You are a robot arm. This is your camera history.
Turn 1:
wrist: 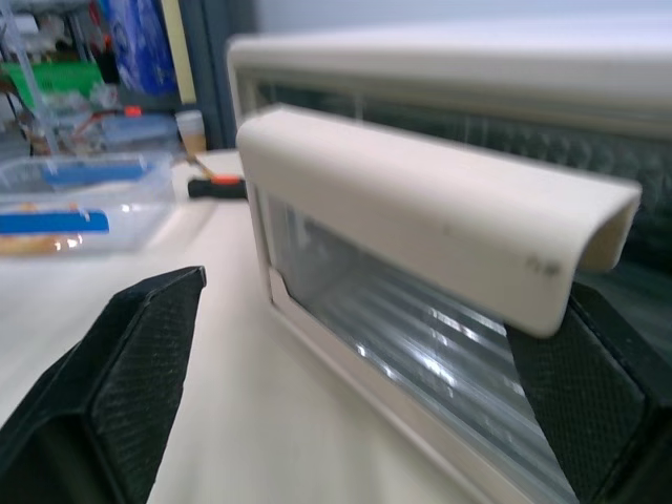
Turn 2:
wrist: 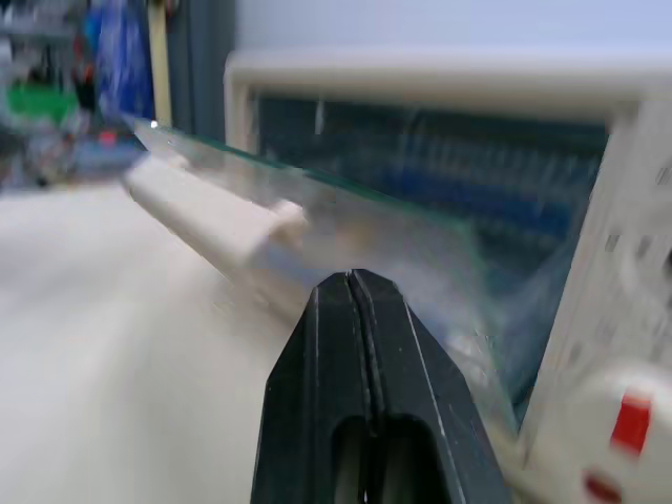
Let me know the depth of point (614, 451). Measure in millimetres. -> 145
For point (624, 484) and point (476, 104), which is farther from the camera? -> point (476, 104)
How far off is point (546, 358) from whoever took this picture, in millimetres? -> 163
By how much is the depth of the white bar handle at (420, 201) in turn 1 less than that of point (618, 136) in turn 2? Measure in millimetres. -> 37
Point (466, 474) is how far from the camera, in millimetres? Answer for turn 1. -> 173
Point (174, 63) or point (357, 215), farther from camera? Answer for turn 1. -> point (174, 63)
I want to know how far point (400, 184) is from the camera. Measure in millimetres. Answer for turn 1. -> 97
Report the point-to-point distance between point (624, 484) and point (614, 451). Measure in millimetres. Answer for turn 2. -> 13
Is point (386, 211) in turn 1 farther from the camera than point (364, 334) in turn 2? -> yep
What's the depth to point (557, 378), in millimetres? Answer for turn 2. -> 159
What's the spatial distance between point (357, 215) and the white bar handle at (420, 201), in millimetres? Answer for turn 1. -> 25
